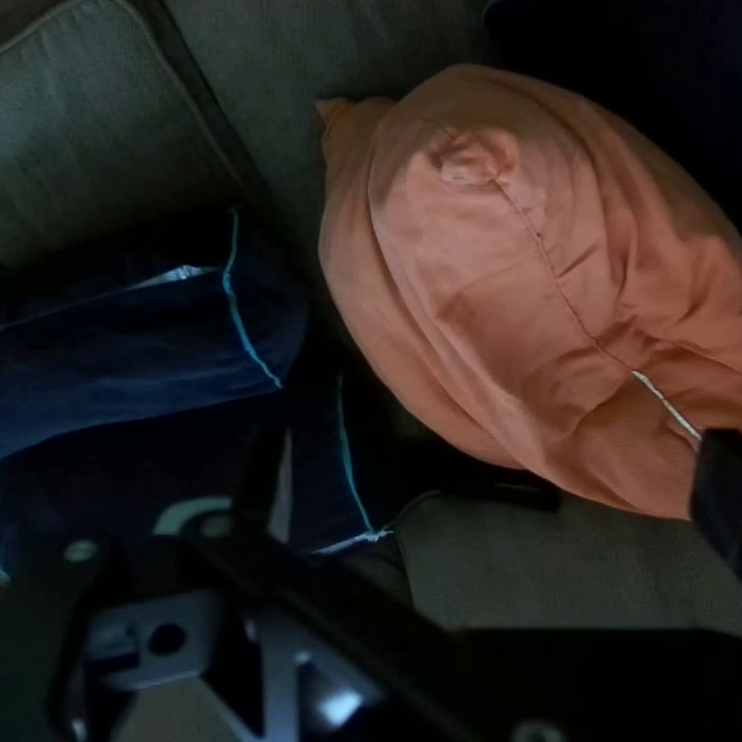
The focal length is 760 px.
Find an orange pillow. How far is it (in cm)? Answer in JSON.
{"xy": [549, 287], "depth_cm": 46.6}
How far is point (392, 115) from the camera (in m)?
0.440
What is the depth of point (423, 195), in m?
0.391
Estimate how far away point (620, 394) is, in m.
0.551
